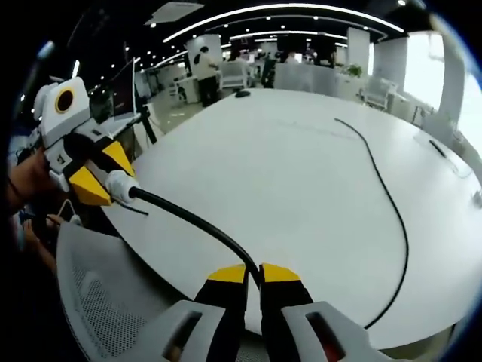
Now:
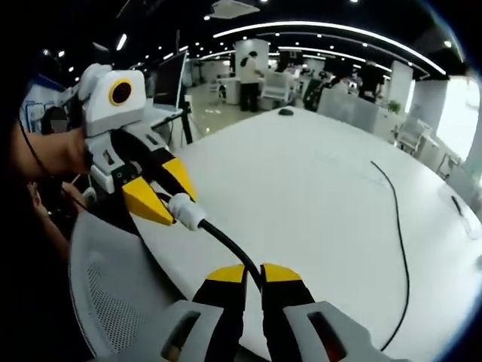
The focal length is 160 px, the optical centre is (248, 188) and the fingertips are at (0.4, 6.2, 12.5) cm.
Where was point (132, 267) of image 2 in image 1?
[118, 267]
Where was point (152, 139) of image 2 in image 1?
[96, 131]
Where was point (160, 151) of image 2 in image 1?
[102, 140]
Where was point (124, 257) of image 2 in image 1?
[109, 259]
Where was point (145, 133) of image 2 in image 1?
[91, 129]
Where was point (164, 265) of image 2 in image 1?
[152, 262]
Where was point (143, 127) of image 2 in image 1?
[90, 125]
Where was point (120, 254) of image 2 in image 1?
[105, 256]
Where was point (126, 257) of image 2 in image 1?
[111, 259]
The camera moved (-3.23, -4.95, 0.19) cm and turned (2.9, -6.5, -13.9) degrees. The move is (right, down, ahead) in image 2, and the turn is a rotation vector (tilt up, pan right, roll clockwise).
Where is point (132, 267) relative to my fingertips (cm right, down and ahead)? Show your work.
Same point in image 1: (118, 267)
Lens distortion: too large to triangulate
Depth by eye ≈ 21.4 cm
Right of the camera ≈ -21.7 cm
Down from the camera ≈ 14.9 cm
From the fingertips = (right, down, depth) - fingertips = (-21.7, 14.9, 21.4) - (0.4, 6.2, 12.5) = (-22.1, 8.7, 8.9) cm
Between the fingers? no
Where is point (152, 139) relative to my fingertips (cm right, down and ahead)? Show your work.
Same point in image 1: (96, 131)
Lens distortion: too large to triangulate
Depth by eye ≈ 14.1 cm
Right of the camera ≈ -10.1 cm
Down from the camera ≈ -5.2 cm
From the fingertips = (right, down, depth) - fingertips = (-10.1, -5.2, 14.1) - (0.4, 6.2, 12.5) = (-10.5, -11.4, 1.6) cm
Between the fingers? no
